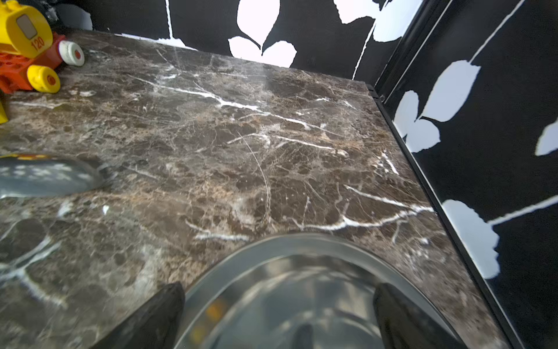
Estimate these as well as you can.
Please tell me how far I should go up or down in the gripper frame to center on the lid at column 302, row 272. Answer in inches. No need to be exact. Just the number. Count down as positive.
2
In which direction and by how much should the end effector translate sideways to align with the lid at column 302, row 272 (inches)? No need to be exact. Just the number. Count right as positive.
1
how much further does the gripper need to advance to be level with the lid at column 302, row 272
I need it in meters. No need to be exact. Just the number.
0.06
